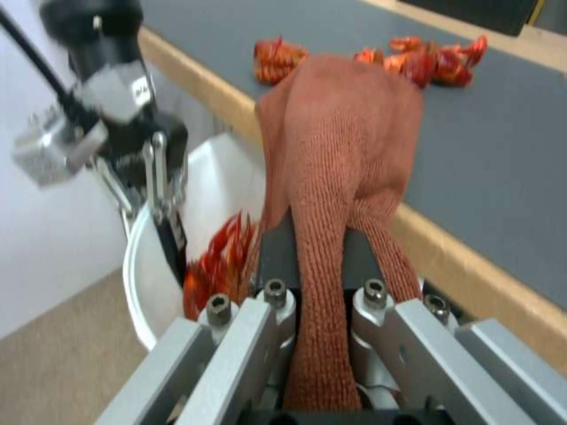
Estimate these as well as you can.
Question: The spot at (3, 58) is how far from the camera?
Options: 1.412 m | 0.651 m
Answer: 0.651 m

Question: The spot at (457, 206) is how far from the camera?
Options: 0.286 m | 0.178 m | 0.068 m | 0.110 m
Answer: 0.178 m

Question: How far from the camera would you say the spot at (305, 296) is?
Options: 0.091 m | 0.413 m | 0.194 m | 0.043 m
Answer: 0.091 m

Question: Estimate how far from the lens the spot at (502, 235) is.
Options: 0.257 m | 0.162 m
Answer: 0.162 m

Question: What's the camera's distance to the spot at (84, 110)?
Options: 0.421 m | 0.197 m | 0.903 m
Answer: 0.197 m

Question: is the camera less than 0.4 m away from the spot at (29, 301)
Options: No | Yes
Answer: No

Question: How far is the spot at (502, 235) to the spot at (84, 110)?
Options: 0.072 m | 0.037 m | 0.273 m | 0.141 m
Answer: 0.273 m

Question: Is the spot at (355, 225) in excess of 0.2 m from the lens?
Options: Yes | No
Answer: No

